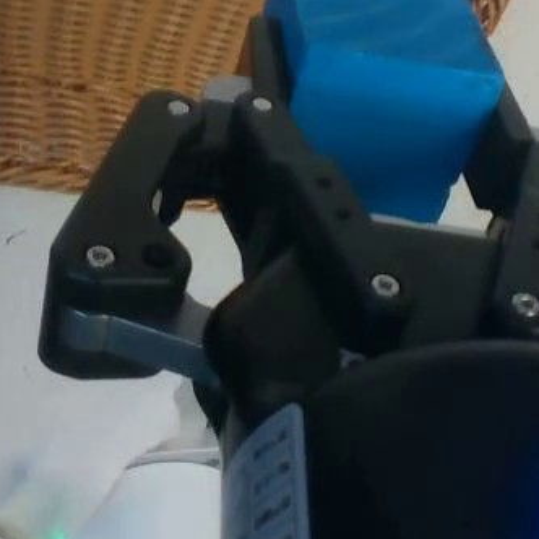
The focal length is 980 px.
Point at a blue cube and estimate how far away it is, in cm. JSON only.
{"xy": [385, 78], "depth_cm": 20.0}
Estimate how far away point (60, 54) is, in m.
0.483
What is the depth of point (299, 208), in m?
0.158
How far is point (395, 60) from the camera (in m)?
0.198
